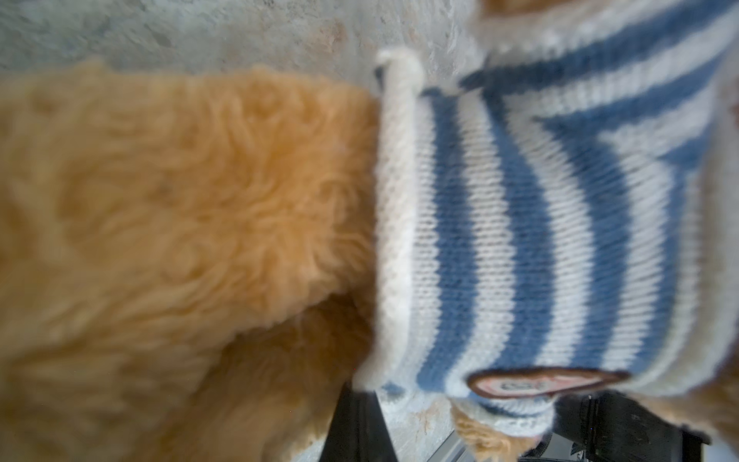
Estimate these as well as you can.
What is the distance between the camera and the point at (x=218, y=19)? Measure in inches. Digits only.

4.7

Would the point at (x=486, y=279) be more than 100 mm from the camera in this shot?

no

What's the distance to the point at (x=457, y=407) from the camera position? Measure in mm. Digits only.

100

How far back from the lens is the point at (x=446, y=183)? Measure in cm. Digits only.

5.9

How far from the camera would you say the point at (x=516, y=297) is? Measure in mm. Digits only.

61

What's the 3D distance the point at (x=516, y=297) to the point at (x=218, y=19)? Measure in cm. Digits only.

16.1

